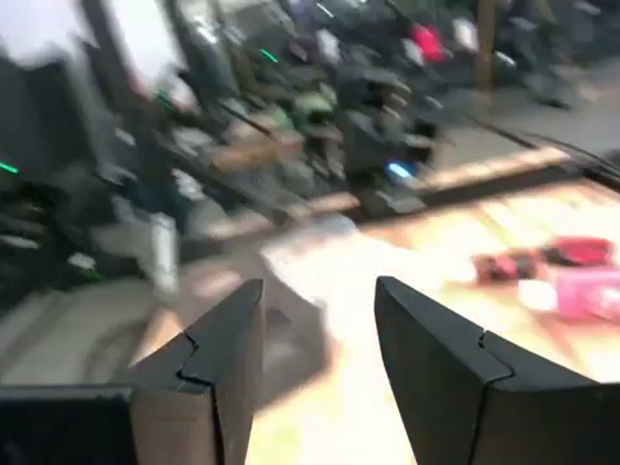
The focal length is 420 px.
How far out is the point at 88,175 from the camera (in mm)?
857

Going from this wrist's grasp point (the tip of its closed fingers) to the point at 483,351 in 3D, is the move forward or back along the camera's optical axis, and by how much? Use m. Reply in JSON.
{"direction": "back", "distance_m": 0.041}

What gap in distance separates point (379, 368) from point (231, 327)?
1.286 ft

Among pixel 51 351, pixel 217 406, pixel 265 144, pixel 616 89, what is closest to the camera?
pixel 217 406

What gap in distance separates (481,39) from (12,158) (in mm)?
4197

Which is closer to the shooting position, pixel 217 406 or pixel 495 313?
pixel 217 406

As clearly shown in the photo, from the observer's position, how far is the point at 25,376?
2120 mm

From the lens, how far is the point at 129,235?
0.885m

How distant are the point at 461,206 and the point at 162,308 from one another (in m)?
0.537

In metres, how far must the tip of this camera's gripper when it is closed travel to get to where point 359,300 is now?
0.455

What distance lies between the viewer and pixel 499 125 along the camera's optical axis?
411.6 cm

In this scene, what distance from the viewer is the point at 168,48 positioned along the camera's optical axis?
3128 millimetres

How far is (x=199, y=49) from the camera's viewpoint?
10.503 feet

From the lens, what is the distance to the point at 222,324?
76mm

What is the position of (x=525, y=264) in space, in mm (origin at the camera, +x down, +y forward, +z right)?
(37, 503, 253)

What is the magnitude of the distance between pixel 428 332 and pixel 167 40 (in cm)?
355.2

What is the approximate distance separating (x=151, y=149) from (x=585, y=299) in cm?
64.1

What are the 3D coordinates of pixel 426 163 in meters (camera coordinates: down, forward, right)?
(-0.096, 0.586, 0.161)

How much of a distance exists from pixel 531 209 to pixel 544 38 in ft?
14.706

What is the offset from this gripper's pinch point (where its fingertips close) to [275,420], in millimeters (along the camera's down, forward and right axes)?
(164, 295, -39)

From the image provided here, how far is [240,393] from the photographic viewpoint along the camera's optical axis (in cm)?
7.7

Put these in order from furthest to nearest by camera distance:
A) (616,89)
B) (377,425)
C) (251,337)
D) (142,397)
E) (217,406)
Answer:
1. (616,89)
2. (377,425)
3. (251,337)
4. (217,406)
5. (142,397)

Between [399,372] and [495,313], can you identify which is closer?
[399,372]

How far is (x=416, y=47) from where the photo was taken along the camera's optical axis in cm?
404.6

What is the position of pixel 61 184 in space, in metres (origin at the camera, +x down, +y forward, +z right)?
(-0.093, 0.772, -0.475)

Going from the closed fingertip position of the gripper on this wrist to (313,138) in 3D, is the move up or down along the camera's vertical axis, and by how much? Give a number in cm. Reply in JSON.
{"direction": "up", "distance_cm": 14.8}

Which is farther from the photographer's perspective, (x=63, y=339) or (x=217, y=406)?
(x=63, y=339)
